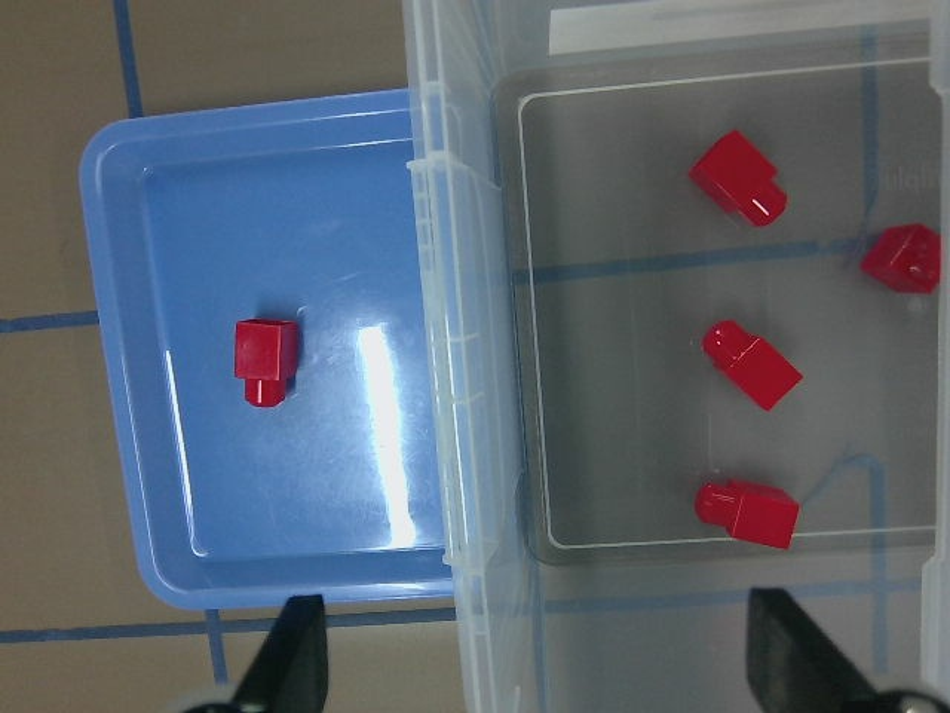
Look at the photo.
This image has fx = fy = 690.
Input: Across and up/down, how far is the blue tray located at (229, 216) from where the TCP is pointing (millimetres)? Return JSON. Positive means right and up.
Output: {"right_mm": -185, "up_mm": 122}
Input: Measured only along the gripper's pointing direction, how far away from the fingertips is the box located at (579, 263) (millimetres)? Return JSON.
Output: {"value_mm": 308}
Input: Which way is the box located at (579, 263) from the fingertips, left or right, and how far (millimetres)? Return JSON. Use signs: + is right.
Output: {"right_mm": 54}
